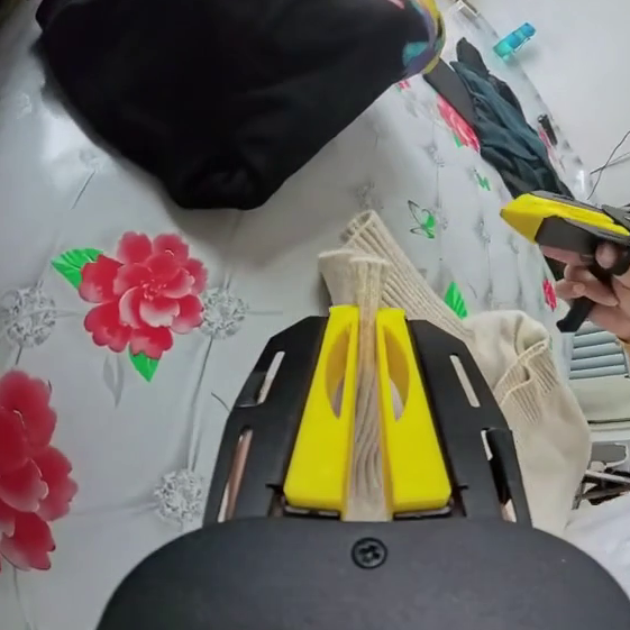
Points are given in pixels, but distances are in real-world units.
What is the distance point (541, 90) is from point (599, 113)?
32.2 centimetres

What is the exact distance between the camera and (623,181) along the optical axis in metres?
1.01

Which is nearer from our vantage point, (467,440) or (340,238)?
(467,440)

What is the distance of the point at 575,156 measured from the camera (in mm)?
1140

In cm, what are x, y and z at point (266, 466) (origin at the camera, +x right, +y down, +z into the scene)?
(-1.2, 3.5, 7.0)

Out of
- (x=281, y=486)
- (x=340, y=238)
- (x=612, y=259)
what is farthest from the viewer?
(x=340, y=238)

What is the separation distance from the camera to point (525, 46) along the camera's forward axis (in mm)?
984

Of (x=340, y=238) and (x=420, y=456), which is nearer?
(x=420, y=456)

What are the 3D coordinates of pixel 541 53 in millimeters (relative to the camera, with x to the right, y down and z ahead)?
(1043, -1311, 950)

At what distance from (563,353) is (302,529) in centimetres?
75.3

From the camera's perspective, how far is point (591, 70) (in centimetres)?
82.4

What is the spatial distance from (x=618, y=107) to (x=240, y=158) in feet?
5.98

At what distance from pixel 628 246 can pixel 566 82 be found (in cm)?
167.1

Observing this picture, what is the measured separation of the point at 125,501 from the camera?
5.99 inches

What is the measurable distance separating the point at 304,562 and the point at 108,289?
0.19m

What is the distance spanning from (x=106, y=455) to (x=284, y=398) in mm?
144

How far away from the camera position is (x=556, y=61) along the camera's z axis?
3.035ft

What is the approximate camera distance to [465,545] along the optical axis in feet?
0.14

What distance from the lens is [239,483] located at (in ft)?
0.22

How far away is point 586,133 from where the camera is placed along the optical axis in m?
1.03

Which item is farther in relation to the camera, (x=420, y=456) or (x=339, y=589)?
(x=420, y=456)

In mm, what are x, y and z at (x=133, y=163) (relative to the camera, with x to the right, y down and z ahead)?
(-138, -107, 199)

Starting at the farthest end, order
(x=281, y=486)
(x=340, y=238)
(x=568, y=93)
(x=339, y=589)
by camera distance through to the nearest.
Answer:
(x=568, y=93), (x=340, y=238), (x=281, y=486), (x=339, y=589)
